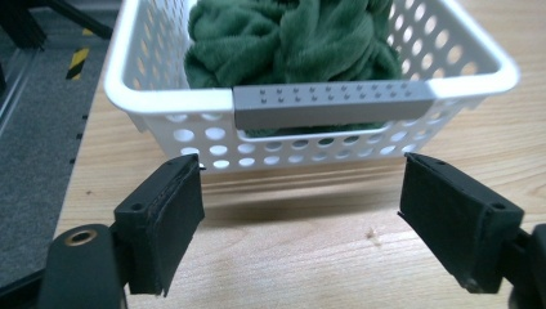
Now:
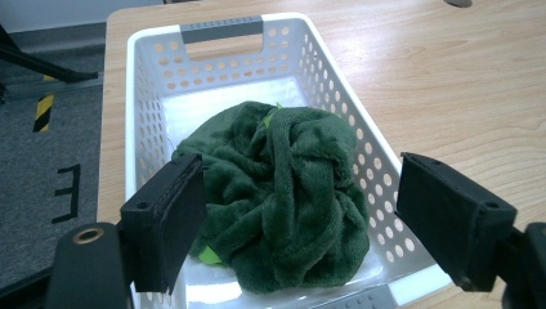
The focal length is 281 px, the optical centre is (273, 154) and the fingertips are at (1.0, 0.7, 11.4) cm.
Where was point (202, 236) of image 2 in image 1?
[208, 71]
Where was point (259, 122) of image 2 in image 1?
out of view
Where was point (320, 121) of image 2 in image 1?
out of view
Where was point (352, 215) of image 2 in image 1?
[383, 60]
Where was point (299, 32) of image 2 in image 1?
out of view
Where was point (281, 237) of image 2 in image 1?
[300, 39]
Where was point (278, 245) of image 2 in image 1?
[296, 48]
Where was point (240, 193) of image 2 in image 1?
[258, 31]
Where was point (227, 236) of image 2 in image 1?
[238, 57]
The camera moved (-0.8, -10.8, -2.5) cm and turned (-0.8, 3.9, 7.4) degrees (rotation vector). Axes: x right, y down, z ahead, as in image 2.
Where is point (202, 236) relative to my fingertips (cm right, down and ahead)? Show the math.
Match in image 1: (208, 71)
Lens distortion: small
Without the rotation = (208, 71) rotated by (0.8, -3.9, -7.4) degrees = (176, 76)
Disparity in y = 76 − 236 = -160 px
Pixels from centre = 76 − 154 = -78 px
Depth = (focal length × move down − pixels from centre × move ahead) ÷ disparity = (281 × (-10.8) − (-78) × (-2.5)) ÷ (-160) = (-3034.8 − 195) ÷ (-160) = -3229.8 ÷ (-160) = 20.2 cm
Right of the camera = (x − centre x) × depth ÷ focal length = (202 − 273) × 20.2 ÷ 281 = -5.1 cm
Down from the camera = (y − centre y) × depth ÷ focal length = (236 − 154) × 20.2 ÷ 281 = 5.9 cm
Offset = (right, down, depth) − fingertips = (-5.1, 5.9, 20.2) − (1.0, 0.7, 11.4) = (-6.1, 5.2, 8.8) cm
Between the fingers? no
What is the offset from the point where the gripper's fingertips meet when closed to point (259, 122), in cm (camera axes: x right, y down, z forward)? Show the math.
Match in image 1: out of view, so can't triangulate
Estimated depth ≈ 21.9 cm
Right of the camera = (x − centre x) × depth ÷ focal length = (259 − 273) × 21.9 ÷ 281 = -1.1 cm
Down from the camera = (y − centre y) × depth ÷ focal length = (122 − 154) × 21.9 ÷ 281 = -2.5 cm
Offset = (right, down, depth) − fingertips = (-1.1, -2.5, 21.9) − (1.0, 0.7, 11.4) = (-2.1, -3.2, 10.5) cm
Between the fingers? no
